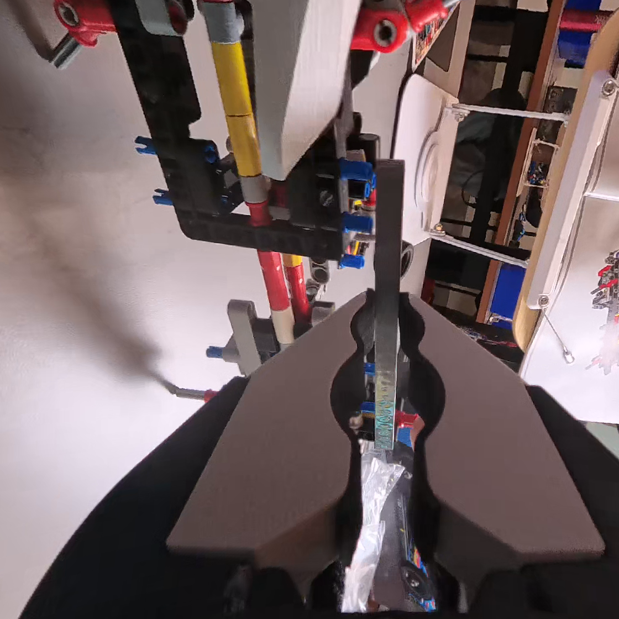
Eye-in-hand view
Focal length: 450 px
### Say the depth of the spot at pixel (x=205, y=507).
7 cm.

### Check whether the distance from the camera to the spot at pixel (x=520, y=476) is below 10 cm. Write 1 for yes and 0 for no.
1

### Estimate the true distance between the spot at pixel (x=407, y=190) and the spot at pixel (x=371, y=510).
38 cm.

